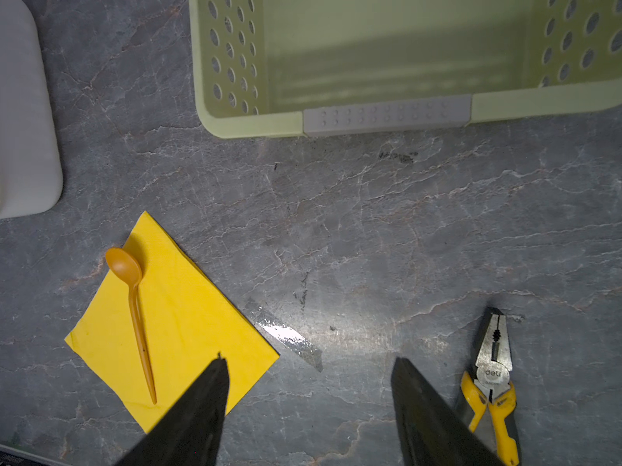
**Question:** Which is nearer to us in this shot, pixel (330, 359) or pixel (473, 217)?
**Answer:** pixel (473, 217)

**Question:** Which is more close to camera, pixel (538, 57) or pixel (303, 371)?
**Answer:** pixel (538, 57)

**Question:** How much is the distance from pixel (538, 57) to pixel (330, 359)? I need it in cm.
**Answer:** 25.9

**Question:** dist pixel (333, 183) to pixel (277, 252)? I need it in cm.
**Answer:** 7.8

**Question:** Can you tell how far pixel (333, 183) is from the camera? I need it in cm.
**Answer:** 22.0

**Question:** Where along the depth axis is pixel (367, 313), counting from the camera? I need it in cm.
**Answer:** 22.8

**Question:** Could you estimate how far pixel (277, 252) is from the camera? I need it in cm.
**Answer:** 24.2

